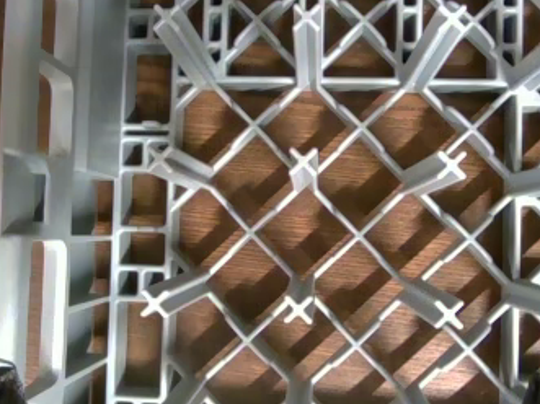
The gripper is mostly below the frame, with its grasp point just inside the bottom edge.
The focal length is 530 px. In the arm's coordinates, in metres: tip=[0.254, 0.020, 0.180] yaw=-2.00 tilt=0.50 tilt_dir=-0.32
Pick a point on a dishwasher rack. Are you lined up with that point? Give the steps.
Dishwasher rack: pixel (70, 240)
Spot straight below the gripper: (297, 299)
Offset right in the picture: about -0.097 m
Offset up in the picture: about 0.028 m
Picture right, in the arm's axes = (cos(yaw), sin(yaw)) = (cos(-2.00), sin(-2.00)) = (-0.416, -0.909)
Picture up, in the arm's axes = (-sin(yaw), cos(yaw)) = (0.909, -0.416)
Move = offset right * picture right + offset up * picture up = -0.097 * (-0.416, -0.909) + 0.028 * (0.909, -0.416) = (0.066, 0.077) m
Target = tip + move = (0.254, 0.020) + (0.066, 0.077) = (0.320, 0.097) m
Distance to move = sqrt(0.066^2 + 0.077^2) = 0.101 m
Lined up (within 0.02 m)? 0.101 >= 0.02, so no
